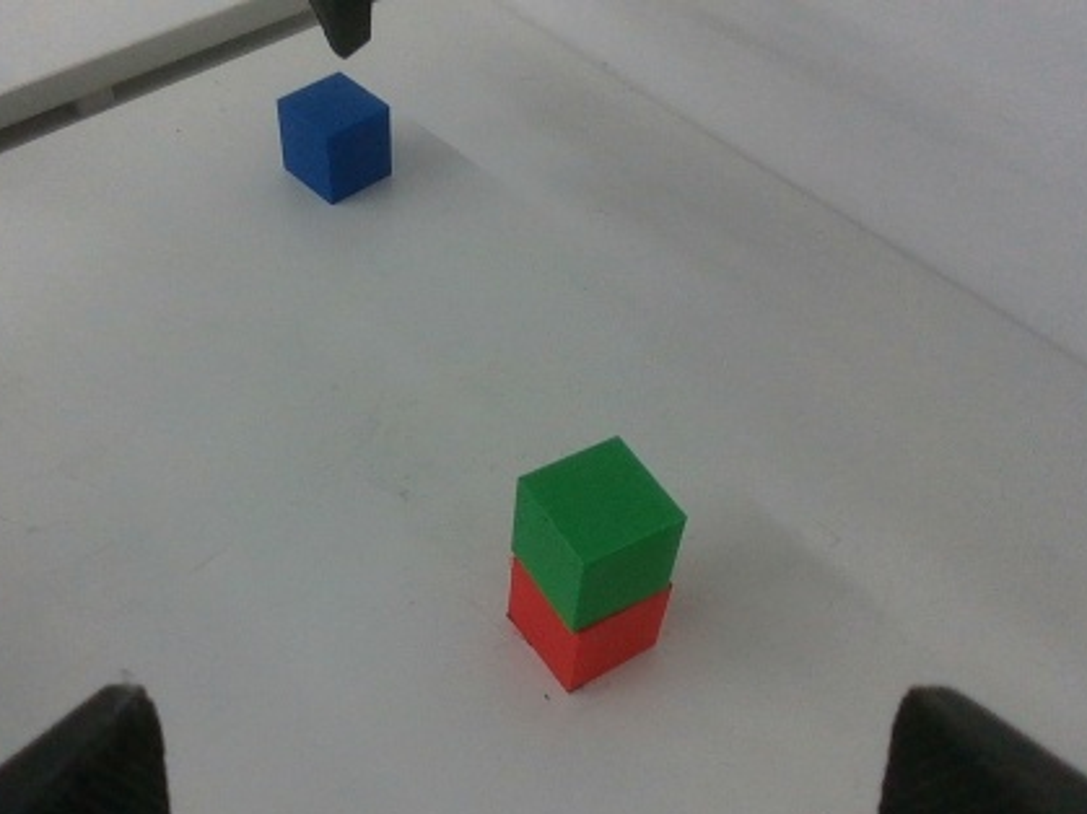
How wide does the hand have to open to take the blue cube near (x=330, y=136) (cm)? about 7.7 centimetres
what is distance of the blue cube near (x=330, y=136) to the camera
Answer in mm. about 699 millimetres
